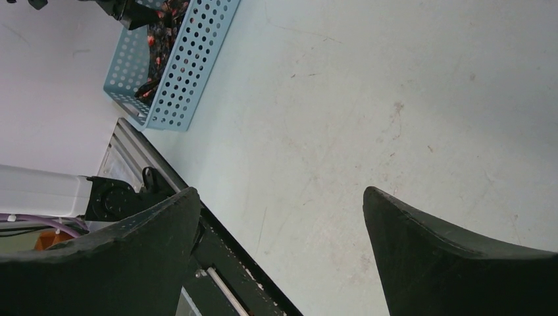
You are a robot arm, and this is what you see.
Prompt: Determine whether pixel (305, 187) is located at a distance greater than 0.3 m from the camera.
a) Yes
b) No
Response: a)

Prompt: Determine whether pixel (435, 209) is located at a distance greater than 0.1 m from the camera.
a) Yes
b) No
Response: a)

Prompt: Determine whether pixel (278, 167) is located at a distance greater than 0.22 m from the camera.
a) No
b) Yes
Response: b)

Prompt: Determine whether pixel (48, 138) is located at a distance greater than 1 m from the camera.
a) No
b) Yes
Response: a)

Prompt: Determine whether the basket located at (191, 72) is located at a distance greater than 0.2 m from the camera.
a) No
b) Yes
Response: b)

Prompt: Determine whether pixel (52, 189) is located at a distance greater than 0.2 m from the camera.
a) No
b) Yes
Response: b)

